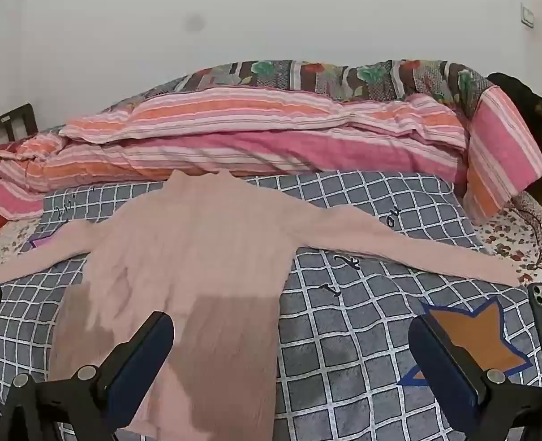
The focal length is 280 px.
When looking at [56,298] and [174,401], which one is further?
[56,298]

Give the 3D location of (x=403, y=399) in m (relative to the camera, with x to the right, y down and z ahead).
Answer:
(0.131, 0.180, 0.213)

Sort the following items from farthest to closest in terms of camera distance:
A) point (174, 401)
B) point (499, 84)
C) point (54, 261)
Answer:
point (499, 84), point (54, 261), point (174, 401)

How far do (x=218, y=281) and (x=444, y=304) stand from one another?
0.300 meters

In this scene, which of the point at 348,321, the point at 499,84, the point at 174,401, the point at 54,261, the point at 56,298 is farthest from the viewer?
the point at 499,84

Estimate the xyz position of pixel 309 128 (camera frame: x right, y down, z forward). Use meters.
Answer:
(0.080, -0.197, 0.562)

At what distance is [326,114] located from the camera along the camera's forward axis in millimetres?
578

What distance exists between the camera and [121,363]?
0.067m

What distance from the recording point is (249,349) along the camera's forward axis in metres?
0.270

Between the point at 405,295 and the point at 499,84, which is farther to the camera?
the point at 499,84

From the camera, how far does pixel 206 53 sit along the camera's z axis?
2.285ft

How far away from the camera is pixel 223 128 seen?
0.567m

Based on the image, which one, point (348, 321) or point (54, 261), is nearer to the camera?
point (348, 321)

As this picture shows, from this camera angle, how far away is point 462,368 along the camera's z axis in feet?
0.198

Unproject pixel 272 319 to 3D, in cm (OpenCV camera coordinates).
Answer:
(0.0, 11.2, 29.9)

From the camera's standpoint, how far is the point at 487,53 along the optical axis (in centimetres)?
52.9

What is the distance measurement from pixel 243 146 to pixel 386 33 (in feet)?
1.673

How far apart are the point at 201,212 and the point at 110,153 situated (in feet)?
1.100

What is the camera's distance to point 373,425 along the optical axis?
7.95 inches

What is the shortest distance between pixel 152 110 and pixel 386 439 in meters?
0.750

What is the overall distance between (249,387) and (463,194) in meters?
0.601

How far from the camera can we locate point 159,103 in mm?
609

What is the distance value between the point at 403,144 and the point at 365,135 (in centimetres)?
8.7
